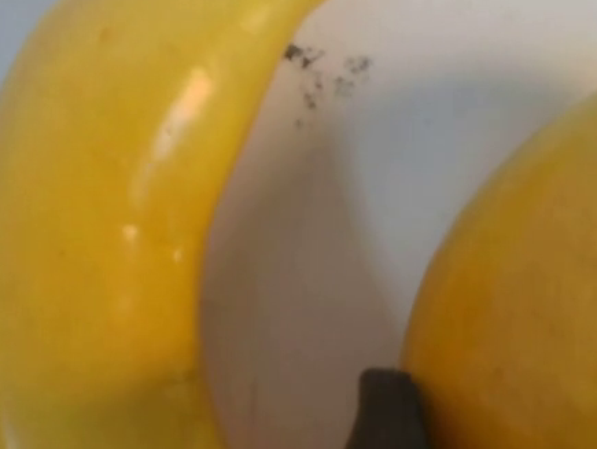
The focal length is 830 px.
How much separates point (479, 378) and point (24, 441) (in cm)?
6.7

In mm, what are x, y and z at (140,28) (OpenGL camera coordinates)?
(-22, 28, -120)

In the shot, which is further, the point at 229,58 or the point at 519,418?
the point at 229,58

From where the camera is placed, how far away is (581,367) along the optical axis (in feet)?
0.284

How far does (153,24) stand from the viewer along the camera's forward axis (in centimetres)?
12.0

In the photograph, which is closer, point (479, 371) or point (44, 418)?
point (479, 371)

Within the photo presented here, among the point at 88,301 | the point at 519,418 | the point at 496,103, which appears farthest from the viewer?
the point at 496,103

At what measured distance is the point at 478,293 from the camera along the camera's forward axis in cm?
9.8

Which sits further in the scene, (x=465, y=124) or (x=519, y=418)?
(x=465, y=124)

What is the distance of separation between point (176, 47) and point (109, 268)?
33mm

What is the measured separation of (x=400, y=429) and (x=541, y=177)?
0.034m

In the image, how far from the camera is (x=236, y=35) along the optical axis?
123mm

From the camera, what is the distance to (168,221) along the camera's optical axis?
12.4 centimetres

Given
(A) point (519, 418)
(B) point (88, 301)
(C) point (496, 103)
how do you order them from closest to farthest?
(A) point (519, 418)
(B) point (88, 301)
(C) point (496, 103)

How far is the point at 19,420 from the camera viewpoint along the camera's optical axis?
120 mm

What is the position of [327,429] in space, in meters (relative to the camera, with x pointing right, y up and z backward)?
(0.006, -0.040, -0.158)

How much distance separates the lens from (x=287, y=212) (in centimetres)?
15.0

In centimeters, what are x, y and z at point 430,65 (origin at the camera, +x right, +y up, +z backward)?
(2.3, 2.8, -14.6)

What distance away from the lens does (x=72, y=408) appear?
0.120 meters

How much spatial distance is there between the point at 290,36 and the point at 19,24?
0.048m

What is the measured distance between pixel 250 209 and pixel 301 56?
2.8cm

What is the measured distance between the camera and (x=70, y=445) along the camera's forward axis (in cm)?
12.1
